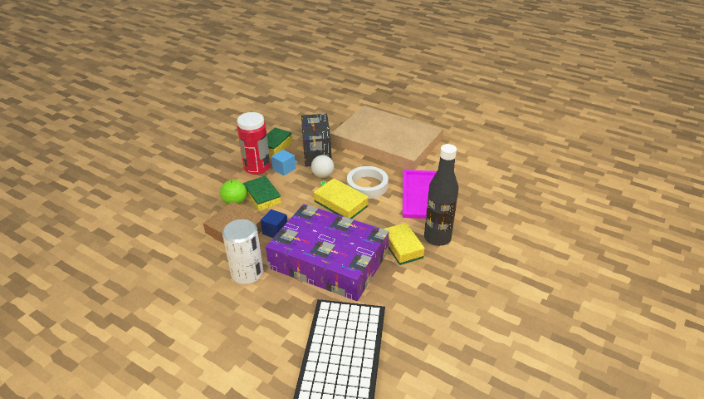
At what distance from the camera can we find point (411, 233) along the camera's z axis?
1.176 m

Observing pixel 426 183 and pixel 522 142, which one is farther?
pixel 522 142

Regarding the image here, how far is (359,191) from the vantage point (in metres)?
1.291

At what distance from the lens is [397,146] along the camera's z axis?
4.692 ft

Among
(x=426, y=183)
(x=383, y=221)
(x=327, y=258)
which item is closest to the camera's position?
(x=327, y=258)

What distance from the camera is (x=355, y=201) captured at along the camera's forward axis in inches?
49.68

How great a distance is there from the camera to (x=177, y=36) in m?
2.077

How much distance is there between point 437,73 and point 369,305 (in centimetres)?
102.7

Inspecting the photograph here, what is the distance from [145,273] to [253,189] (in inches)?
12.20

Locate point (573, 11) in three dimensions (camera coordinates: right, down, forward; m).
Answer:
(0.905, -0.769, 2.261)

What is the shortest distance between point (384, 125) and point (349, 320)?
2.165ft

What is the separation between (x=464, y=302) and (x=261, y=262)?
0.407 m

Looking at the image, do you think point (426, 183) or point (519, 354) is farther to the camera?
point (426, 183)

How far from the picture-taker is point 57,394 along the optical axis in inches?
36.23

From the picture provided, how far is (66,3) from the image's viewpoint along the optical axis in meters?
2.360

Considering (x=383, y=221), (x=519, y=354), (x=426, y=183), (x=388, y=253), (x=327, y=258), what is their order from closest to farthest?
(x=519, y=354) → (x=327, y=258) → (x=388, y=253) → (x=383, y=221) → (x=426, y=183)

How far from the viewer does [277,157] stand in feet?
4.538

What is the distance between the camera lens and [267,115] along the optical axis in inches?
64.01

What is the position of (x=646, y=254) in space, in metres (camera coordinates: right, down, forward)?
(0.621, 0.117, 1.168)

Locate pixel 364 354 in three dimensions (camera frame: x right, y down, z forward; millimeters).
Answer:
(22, 268, 958)

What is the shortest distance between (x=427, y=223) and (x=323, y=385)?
42.0 cm

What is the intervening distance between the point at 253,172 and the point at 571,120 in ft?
3.005
